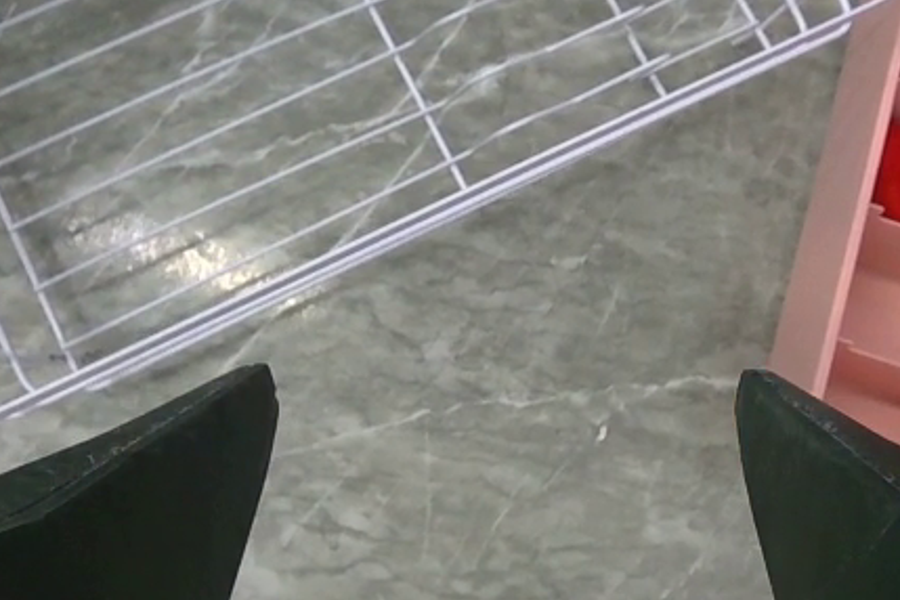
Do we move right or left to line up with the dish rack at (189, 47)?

I'd say left.

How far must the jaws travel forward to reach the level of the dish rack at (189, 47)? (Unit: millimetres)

That'd be 269 millimetres.

